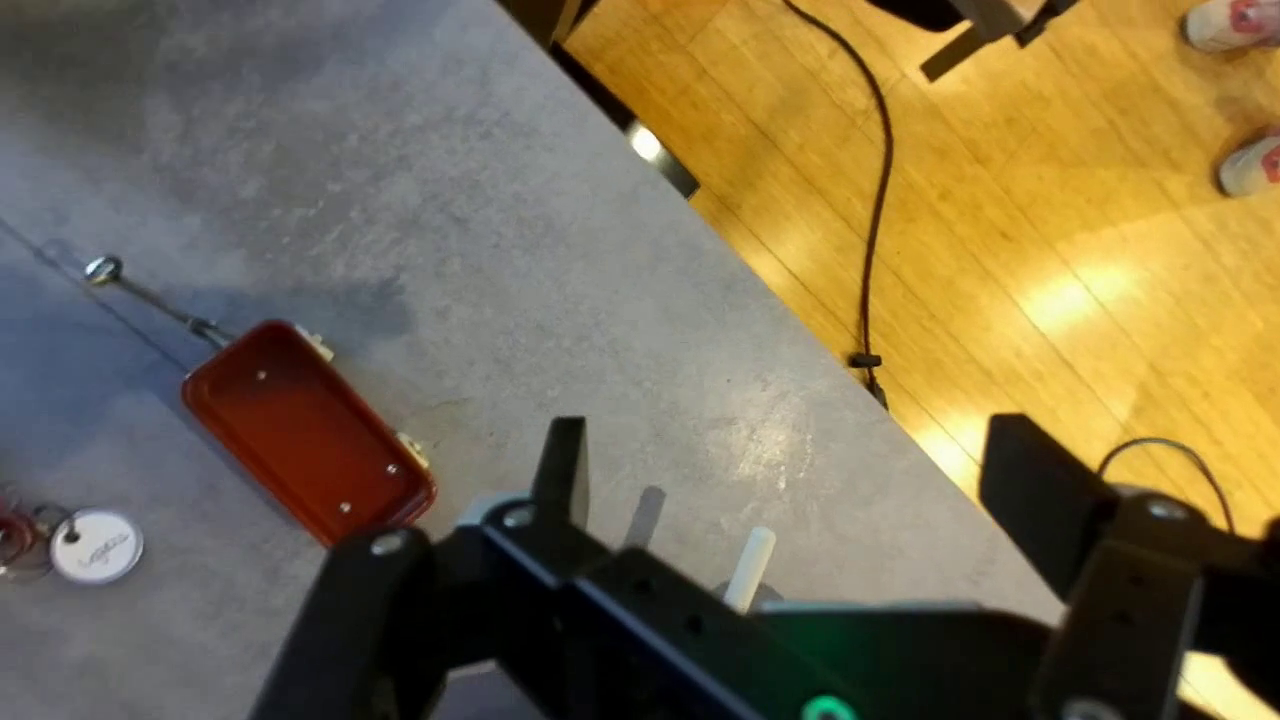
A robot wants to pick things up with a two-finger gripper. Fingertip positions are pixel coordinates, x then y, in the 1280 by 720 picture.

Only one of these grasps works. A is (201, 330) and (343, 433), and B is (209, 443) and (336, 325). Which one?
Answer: B

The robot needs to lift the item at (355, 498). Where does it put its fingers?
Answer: [[257, 493], [393, 383]]

